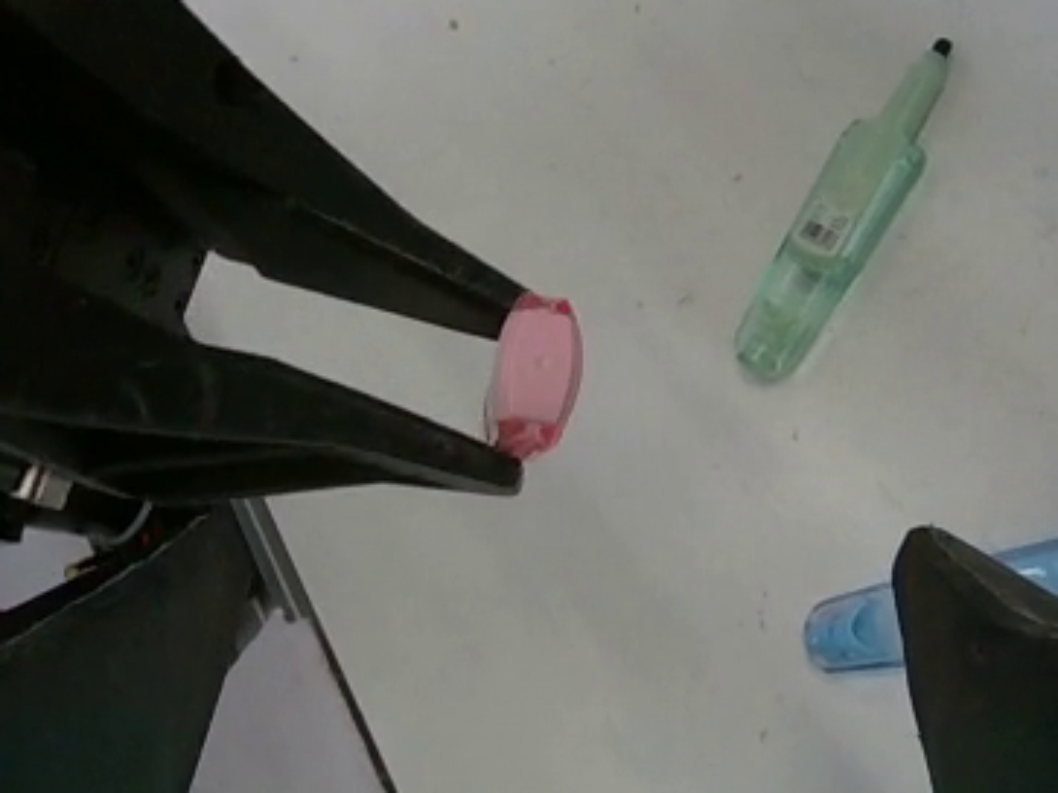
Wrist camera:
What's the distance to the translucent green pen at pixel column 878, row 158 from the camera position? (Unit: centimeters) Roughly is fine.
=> 34 cm.
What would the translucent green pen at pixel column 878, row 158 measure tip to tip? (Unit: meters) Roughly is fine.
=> 0.11 m.
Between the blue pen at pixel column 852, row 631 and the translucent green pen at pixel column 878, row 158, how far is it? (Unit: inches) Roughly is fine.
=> 5 in.
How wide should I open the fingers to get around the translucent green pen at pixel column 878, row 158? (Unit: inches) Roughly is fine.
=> 1 in.
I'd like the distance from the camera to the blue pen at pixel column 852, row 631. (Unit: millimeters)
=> 315 mm.
